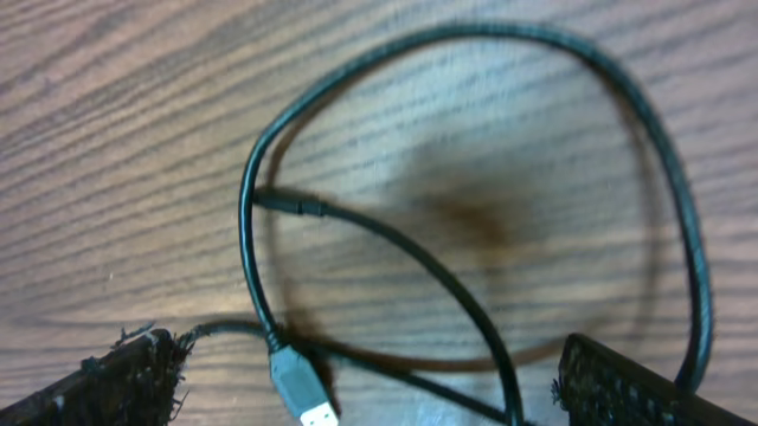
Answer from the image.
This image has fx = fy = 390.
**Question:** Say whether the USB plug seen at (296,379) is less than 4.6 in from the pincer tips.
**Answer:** yes

